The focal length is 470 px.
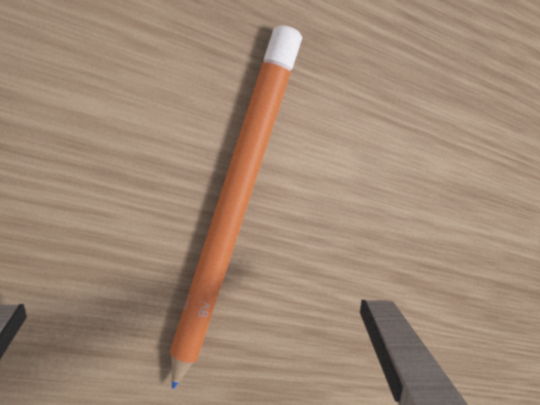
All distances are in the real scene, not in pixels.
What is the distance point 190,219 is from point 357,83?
6.8 centimetres

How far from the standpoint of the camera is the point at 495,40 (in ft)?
0.55

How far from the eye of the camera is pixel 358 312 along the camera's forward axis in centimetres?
16.7

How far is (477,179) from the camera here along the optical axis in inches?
6.98

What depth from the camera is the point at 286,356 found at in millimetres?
159

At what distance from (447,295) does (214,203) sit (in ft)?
0.33

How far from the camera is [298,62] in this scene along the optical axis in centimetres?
14.1

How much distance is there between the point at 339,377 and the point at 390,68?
10.8 centimetres

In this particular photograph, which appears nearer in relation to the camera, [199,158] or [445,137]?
[199,158]

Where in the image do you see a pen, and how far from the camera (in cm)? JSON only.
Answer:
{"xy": [234, 198], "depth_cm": 13.2}

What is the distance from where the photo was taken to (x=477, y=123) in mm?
172

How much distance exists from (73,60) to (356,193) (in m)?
0.10

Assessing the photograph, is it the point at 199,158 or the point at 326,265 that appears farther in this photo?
the point at 326,265

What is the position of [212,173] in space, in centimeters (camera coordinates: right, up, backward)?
(-1.7, 0.9, -13.7)

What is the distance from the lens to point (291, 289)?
0.15 metres

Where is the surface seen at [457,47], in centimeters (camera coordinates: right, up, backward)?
(6.4, 5.3, -16.3)

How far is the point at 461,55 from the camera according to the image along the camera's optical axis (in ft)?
0.54
